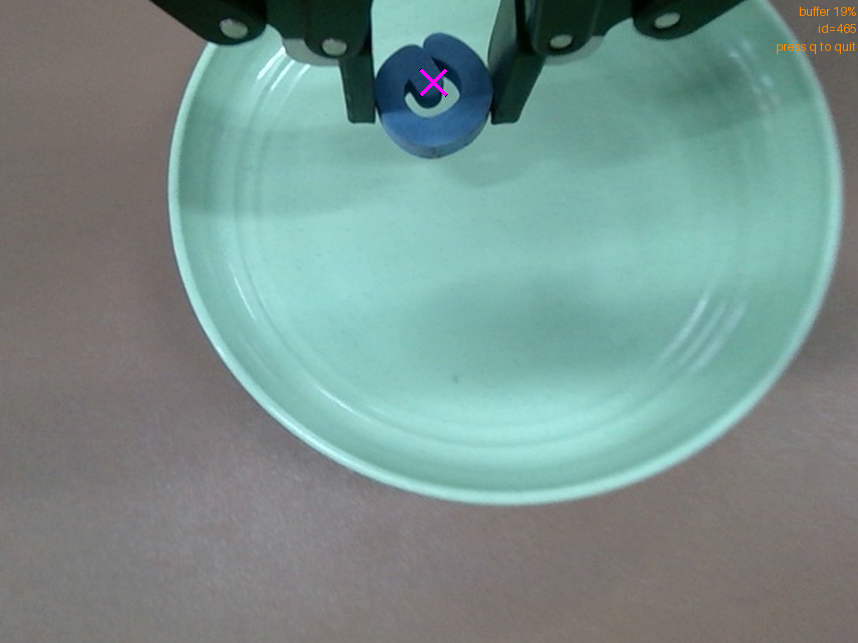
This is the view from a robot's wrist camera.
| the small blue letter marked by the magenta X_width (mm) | 31 |
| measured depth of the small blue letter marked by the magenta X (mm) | 154 |
